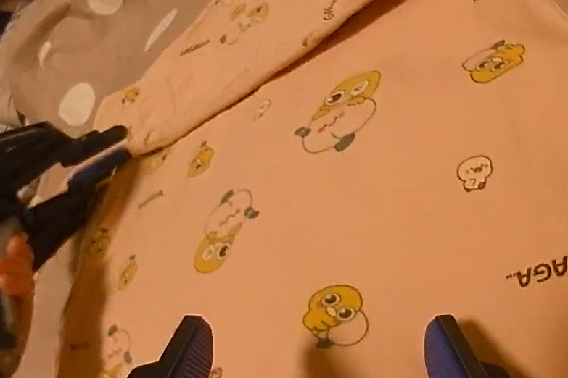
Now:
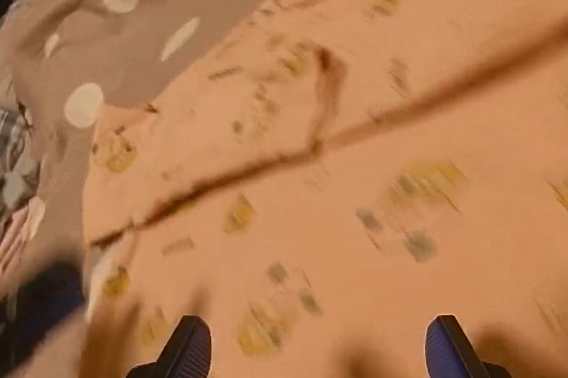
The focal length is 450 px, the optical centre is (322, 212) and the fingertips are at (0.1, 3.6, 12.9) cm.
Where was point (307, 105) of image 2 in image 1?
[258, 53]
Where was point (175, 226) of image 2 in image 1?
[150, 182]
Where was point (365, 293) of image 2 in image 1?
[300, 196]
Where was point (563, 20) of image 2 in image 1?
out of view
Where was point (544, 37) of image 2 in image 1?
out of view
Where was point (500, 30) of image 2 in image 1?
out of view
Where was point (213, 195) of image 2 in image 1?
[180, 145]
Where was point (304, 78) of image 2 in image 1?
[257, 33]
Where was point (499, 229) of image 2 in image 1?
[414, 113]
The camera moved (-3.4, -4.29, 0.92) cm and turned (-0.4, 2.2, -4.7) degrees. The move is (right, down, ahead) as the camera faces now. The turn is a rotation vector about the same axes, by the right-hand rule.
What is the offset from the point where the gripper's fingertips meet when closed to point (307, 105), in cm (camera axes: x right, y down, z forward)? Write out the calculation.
Same point in image 1: (258, 53)
Lens distortion: too large to triangulate
Depth by eye ~ 25.3 cm
Right of the camera ~ -0.9 cm
Down from the camera ~ -6.2 cm
From the fingertips = (right, down, depth) - fingertips = (-0.9, -6.2, 25.3) - (0.1, 3.6, 12.9) = (-1.0, -9.8, 12.4) cm
Would the fingertips close on that exact spot? no
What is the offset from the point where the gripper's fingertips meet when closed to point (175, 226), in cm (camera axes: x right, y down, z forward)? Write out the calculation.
Same point in image 1: (150, 182)
Lens distortion: small
With the camera's turn undone = (150, 182) rotated by (0.4, -2.2, 4.7) degrees = (133, 163)
Disparity in y = 163 - 226 = -63 px
Pixels from centre = 163 - 212 = -49 px
Depth = (focal length * move down - pixels from centre * move ahead) / disparity = (450 * (-4.29) - (-49) * 0.92) / (-63) = (-1930.5 - (-45.08)) / (-63) = -1885.42 / (-63) = 29.9 cm
Right of the camera ~ -10.1 cm
Down from the camera ~ 1.0 cm
From the fingertips = (right, down, depth) - fingertips = (-10.1, 1.0, 29.9) - (0.1, 3.6, 12.9) = (-10.2, -2.6, 17.0) cm
Would the fingertips close on that exact spot? no
